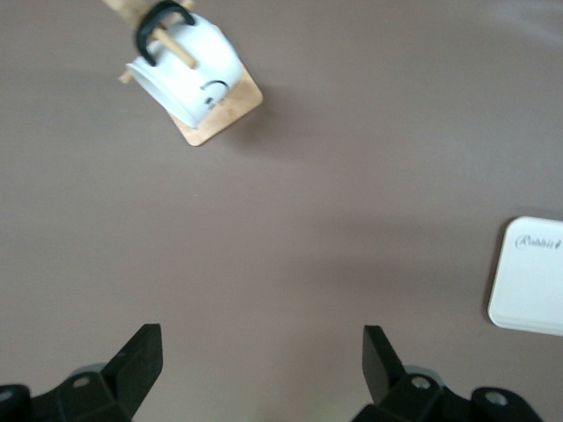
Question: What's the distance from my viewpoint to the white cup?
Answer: 13.5 inches

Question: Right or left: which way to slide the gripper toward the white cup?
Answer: Left

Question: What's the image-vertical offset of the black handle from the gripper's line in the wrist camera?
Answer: Up 8.6 inches

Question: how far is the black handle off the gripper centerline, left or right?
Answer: Left 4.6 inches

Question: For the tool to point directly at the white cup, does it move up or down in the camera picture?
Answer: Up

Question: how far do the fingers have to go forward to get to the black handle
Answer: 6.3 inches

